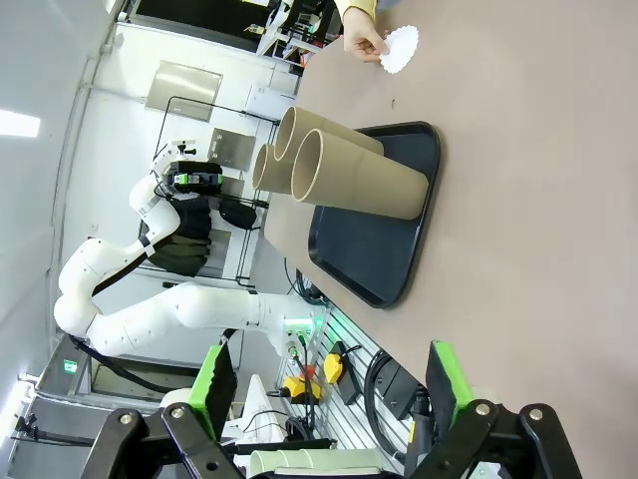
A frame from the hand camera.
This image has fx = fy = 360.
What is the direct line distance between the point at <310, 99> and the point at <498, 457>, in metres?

~0.985 m

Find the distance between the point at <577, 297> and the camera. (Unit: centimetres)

Around 24.2 cm.

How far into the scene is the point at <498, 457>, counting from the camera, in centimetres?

Somewhere near 8.6 cm.

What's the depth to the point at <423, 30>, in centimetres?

It's about 49.5 cm away.

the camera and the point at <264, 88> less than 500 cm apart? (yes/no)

yes

